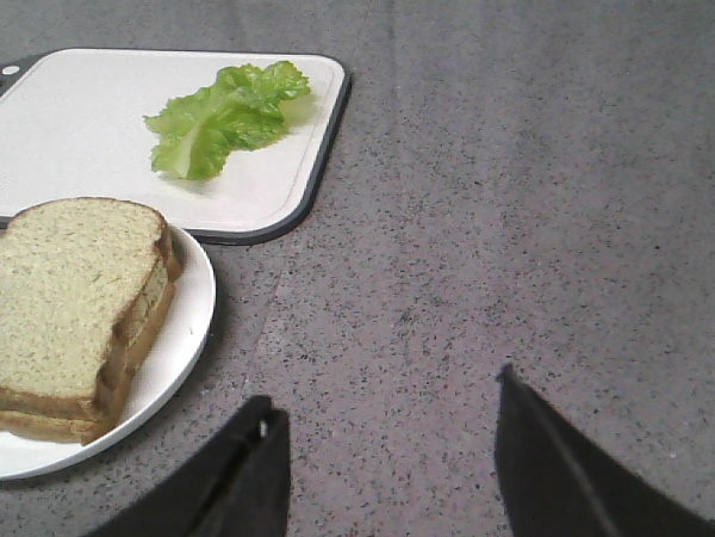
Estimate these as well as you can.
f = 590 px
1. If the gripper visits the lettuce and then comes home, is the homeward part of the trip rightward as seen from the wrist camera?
yes
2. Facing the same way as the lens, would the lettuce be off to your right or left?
left
